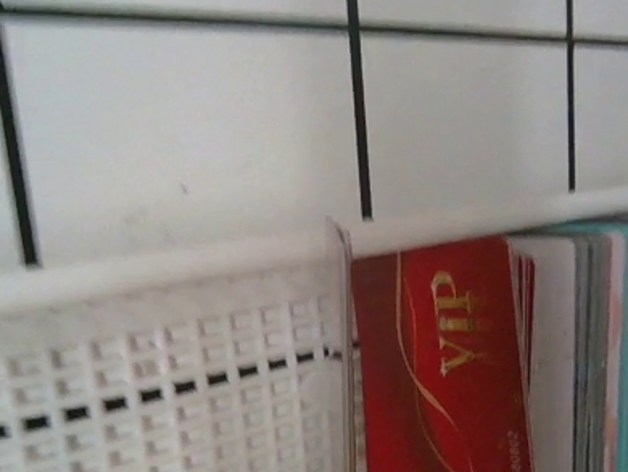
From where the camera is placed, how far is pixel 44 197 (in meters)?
0.159

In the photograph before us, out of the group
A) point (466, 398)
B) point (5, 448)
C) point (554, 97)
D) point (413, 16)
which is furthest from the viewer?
point (554, 97)

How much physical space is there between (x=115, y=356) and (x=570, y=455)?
0.132 m

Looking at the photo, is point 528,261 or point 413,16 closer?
point 528,261

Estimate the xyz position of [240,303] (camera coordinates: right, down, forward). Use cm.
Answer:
(-2.1, 2.0, 18.3)

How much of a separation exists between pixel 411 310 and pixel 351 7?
0.094m

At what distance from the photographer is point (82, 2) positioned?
0.162 m

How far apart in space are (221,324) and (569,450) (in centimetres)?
10.7

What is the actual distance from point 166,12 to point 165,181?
0.044 m

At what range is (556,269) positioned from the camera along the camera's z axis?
0.557 ft

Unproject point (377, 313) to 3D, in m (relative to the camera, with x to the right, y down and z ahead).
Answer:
(0.019, 0.024, 0.192)

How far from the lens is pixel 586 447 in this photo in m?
0.182

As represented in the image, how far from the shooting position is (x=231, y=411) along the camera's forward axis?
0.597ft

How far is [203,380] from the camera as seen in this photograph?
178mm

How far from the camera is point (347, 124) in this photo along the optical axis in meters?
0.201

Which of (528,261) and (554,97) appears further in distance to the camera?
(554,97)

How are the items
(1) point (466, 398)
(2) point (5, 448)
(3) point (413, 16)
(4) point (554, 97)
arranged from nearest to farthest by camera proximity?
(2) point (5, 448), (1) point (466, 398), (3) point (413, 16), (4) point (554, 97)

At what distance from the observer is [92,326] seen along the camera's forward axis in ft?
0.536

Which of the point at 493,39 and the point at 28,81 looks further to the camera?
the point at 493,39

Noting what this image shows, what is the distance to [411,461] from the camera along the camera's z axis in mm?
189

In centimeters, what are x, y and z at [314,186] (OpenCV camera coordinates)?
(0.0, -1.5, 19.6)

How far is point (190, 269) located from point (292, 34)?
0.074 metres
